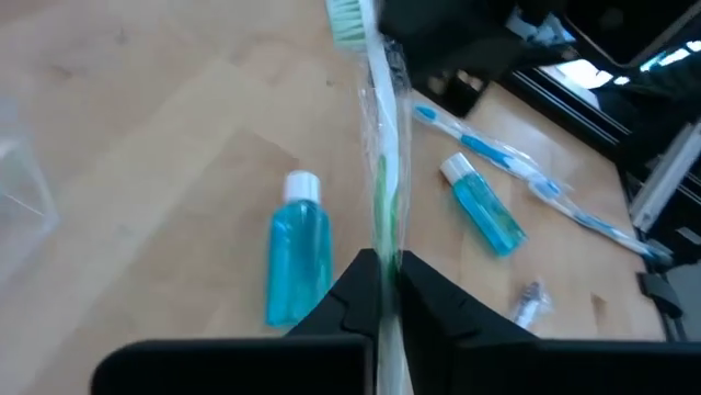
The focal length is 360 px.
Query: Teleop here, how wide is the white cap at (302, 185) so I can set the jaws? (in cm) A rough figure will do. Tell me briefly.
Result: The real width of the white cap at (302, 185) is roughly 2 cm.
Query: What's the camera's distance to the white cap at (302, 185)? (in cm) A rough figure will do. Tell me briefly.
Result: The distance between the lens and the white cap at (302, 185) is 22 cm.
